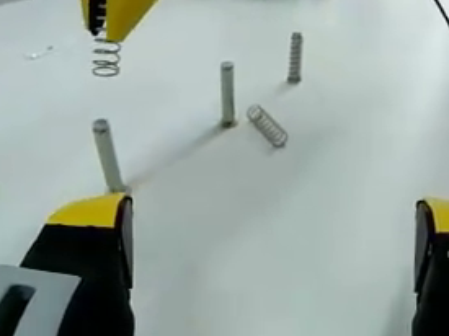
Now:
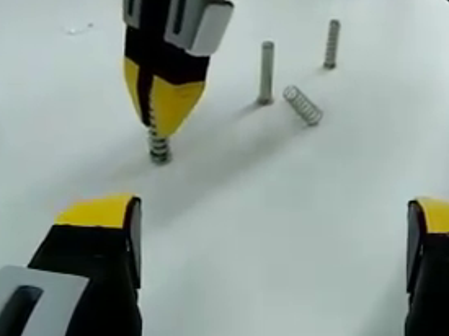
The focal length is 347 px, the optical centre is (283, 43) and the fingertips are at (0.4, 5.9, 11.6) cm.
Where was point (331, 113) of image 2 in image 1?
[297, 131]
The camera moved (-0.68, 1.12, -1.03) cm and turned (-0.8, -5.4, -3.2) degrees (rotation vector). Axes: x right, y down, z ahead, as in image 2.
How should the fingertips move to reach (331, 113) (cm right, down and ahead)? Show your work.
In image 1: (297, 131)
Lens distortion: small
With the camera's turn undone = (297, 131) rotated by (0.8, 5.4, 3.2) degrees = (325, 128)
Parallax in y = 128 - 113 = 15 px
Pixels from centre = 128 - 43 = 85 px
Depth = (focal length * move down - pixels from centre * move ahead) / parallax = (347 * 1.12 - 85 * (-1.03)) / 15 = (388.64 - (-87.55)) / 15 = 476.19 / 15 = 31.7 cm
Right of the camera: about 4.5 cm
Down from the camera: about 6.6 cm
From the fingertips = (right, down, depth) - fingertips = (4.5, 6.6, 31.7) - (0.4, 5.9, 11.6) = (4.1, 0.7, 20.1) cm
If I closed now, would that point be between the fingertips? no
